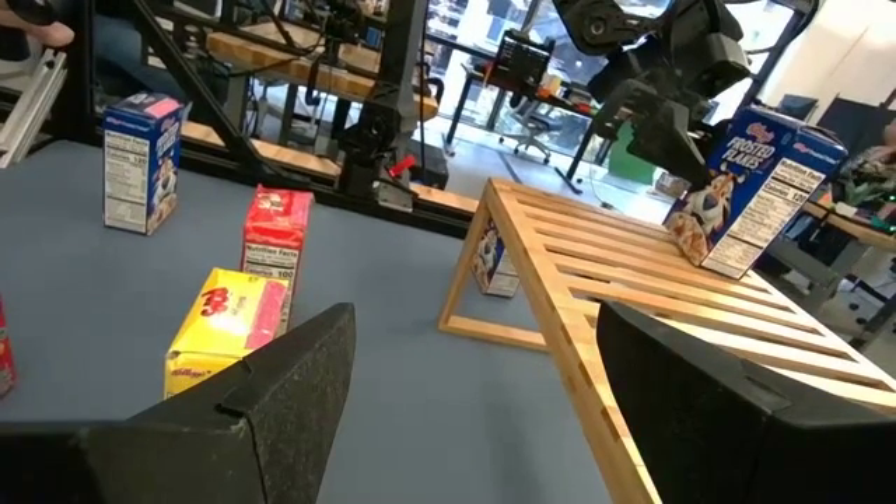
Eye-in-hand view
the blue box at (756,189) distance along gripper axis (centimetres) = 23.8
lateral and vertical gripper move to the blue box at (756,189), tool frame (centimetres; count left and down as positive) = (-22.2, 2.1)
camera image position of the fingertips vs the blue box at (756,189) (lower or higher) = lower
